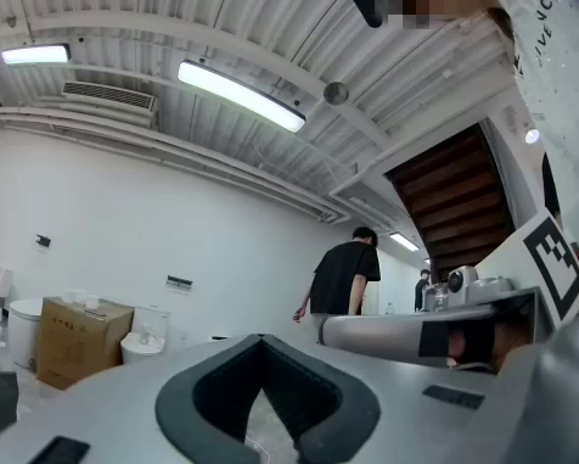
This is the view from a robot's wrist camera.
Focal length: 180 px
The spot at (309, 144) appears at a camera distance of 2.01 m.
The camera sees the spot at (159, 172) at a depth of 2.06 m.
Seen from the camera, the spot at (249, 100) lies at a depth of 1.41 m.
